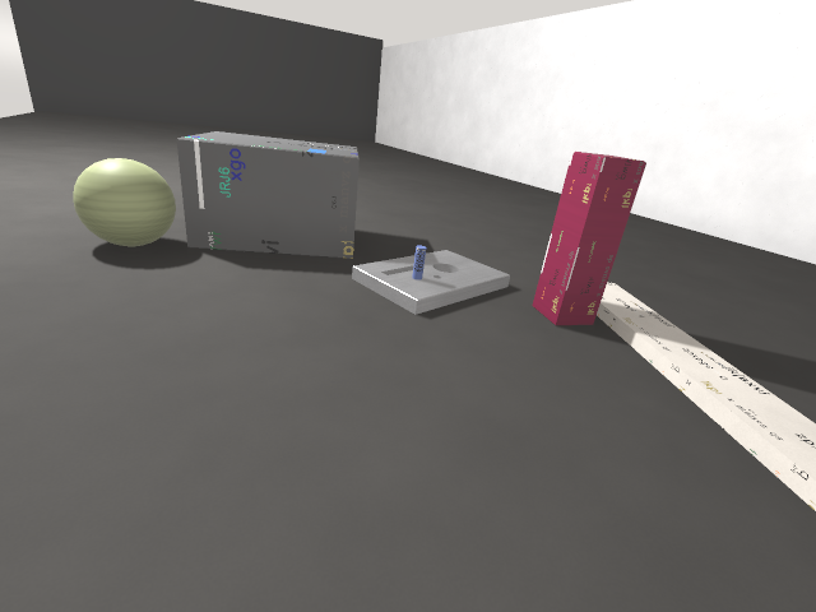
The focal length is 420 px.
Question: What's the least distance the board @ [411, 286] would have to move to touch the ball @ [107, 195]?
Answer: Approximately 5.0 inches.

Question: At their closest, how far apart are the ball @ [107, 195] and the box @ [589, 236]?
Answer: Approximately 9.7 inches.

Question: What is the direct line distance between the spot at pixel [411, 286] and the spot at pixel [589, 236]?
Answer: Approximately 4.1 inches.

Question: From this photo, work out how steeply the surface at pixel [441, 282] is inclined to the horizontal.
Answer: Approximately 1°.

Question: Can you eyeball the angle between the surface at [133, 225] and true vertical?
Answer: Approximately 17°.

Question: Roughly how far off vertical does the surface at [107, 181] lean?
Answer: Approximately 39°.

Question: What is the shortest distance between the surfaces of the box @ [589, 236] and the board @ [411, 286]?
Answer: Approximately 1.2 inches.

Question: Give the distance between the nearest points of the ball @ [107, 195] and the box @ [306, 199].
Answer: Approximately 0.3 inches.

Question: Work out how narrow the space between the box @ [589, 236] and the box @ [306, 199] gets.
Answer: Approximately 5.3 inches.

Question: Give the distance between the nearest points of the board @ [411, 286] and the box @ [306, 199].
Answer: Approximately 1.3 inches.

